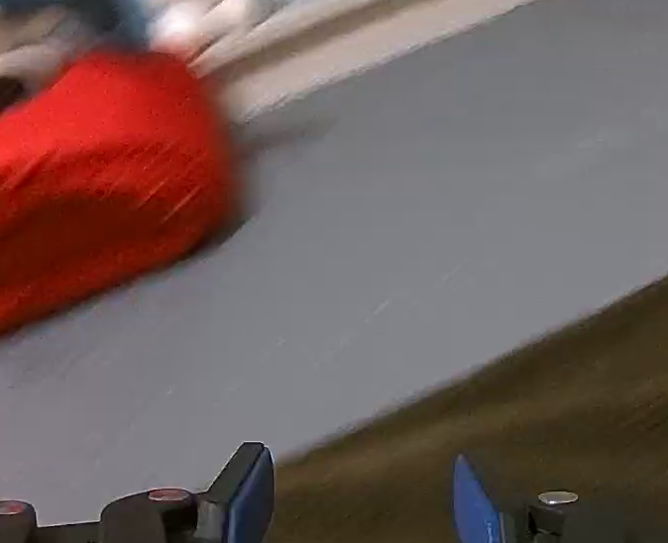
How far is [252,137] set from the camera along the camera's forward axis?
1218mm

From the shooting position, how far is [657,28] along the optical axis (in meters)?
0.904

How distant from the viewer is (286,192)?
939mm

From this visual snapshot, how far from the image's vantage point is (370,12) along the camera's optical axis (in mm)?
1273

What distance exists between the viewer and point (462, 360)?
50.0 cm

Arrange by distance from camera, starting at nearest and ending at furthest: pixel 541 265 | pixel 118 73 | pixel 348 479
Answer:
1. pixel 348 479
2. pixel 541 265
3. pixel 118 73

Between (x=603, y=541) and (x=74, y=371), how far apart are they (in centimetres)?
74.1

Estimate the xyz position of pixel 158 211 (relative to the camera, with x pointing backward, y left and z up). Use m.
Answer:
(-0.858, 0.207, 0.071)

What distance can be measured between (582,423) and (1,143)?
29.28 inches

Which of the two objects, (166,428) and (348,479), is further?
(166,428)

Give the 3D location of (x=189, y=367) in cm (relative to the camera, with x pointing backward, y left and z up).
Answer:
(-65.5, 12.9, -8.5)

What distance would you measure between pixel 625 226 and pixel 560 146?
0.195 m

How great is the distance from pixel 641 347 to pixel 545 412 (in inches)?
2.94

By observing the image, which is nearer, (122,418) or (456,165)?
(122,418)

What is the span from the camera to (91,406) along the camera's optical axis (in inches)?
26.34

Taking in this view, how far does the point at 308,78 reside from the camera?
1.317 metres

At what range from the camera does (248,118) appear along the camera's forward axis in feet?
4.346

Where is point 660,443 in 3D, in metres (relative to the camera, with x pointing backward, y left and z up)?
(-0.354, -0.169, -0.089)

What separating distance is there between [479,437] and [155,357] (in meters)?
0.381

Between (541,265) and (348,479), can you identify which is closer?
(348,479)

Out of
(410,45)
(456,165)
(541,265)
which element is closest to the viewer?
(541,265)

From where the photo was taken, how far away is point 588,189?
0.627 metres

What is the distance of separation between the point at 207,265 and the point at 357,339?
31.7 cm
